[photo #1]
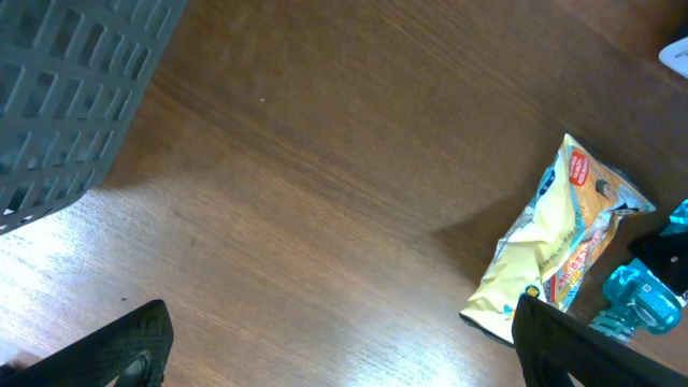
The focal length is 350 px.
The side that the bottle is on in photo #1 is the right.
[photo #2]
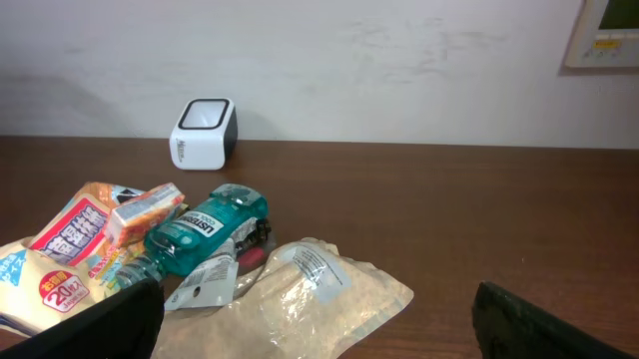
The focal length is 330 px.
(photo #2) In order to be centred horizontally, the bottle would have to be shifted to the right.
